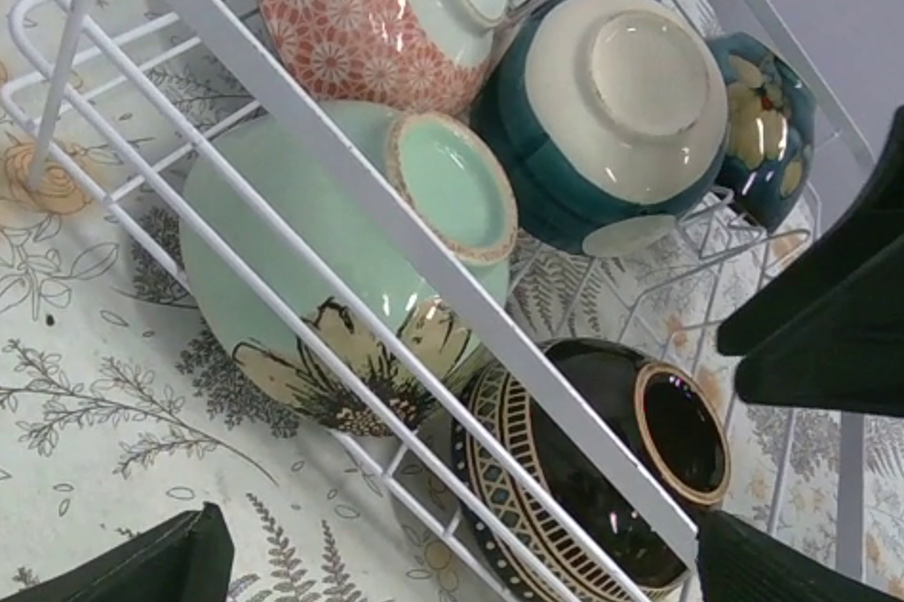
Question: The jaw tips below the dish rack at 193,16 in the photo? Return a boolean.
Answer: True.

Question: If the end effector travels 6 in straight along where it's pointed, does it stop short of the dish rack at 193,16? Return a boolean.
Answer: false

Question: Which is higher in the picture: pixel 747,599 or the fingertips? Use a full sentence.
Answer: In the picture, the fingertips appear higher than pixel 747,599.

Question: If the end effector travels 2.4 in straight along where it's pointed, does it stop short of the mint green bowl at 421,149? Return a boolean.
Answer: true

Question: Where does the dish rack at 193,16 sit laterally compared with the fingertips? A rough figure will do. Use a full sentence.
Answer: The horizontal offset in the image from the tool tip to the dish rack at 193,16 is 2 in left.

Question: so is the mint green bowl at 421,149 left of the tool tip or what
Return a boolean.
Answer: true

